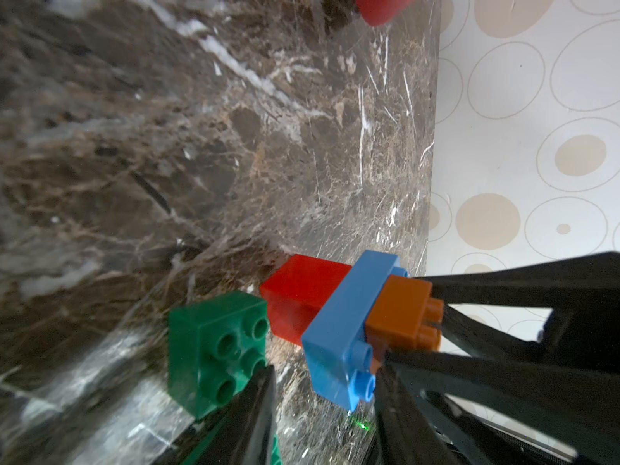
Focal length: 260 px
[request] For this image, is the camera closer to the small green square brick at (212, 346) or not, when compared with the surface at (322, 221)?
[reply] Yes.
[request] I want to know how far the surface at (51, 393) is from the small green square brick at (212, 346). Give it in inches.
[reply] Somewhere around 1.6 inches.
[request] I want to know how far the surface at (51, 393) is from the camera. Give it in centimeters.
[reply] It's 7.4 centimeters away.
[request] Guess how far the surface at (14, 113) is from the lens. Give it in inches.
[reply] 2.5 inches from the camera.
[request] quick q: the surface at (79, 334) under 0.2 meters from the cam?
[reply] Yes.
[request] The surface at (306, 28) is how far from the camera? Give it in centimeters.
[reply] Roughly 14.2 centimeters from the viewpoint.
